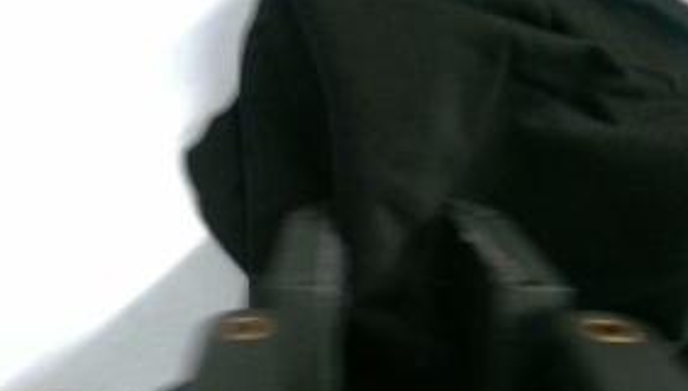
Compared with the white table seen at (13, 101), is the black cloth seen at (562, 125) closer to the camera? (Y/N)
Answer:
N.
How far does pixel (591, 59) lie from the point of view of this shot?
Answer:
176mm.
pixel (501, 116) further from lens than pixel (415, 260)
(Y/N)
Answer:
Y.
